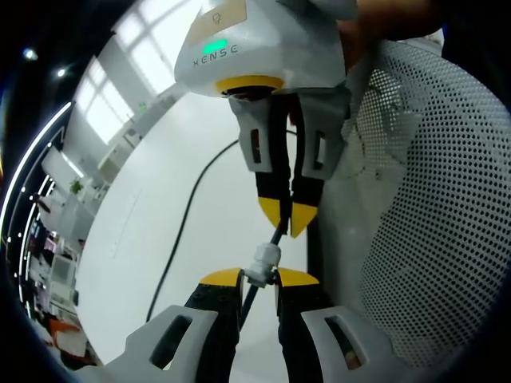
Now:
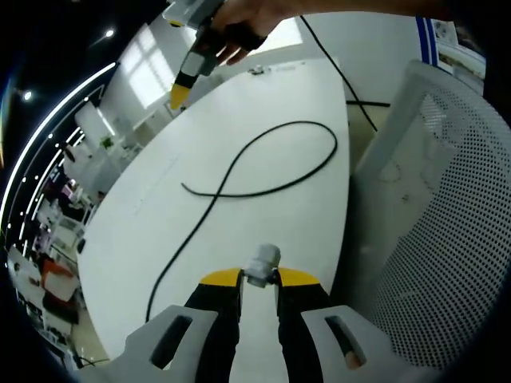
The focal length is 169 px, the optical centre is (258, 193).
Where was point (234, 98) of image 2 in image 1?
[186, 117]
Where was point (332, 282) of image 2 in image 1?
hidden
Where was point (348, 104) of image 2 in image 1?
hidden
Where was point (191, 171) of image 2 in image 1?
[155, 203]
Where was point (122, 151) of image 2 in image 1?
[93, 191]
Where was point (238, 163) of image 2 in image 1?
[197, 186]
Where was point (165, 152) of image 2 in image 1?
[130, 187]
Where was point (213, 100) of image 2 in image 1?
[167, 124]
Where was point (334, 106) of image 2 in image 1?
hidden
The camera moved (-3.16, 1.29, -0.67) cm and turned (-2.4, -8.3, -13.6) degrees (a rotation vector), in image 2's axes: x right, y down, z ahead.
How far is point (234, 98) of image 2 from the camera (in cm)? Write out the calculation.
Same point in image 1: (186, 117)
Lens distortion: too large to triangulate
Depth ≈ 86.6 cm
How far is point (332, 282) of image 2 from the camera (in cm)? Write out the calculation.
Same point in image 1: hidden, so can't triangulate
Depth ≈ 18.5 cm
